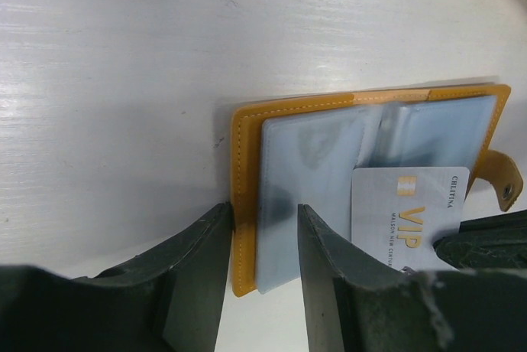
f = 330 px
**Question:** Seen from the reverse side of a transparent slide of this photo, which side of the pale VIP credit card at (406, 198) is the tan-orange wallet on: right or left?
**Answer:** Left

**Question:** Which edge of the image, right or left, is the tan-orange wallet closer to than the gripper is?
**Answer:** Right

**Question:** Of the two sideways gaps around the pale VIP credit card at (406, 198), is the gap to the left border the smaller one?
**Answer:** No

